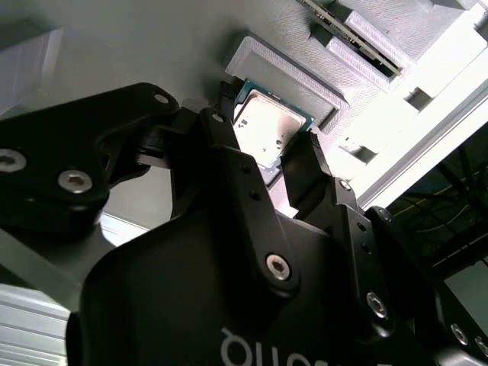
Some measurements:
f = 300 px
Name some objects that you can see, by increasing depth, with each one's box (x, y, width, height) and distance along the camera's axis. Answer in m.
gray plastic block: [310, 2, 104, 90], 0.111 m
gray plastic block: [226, 33, 123, 100], 0.128 m

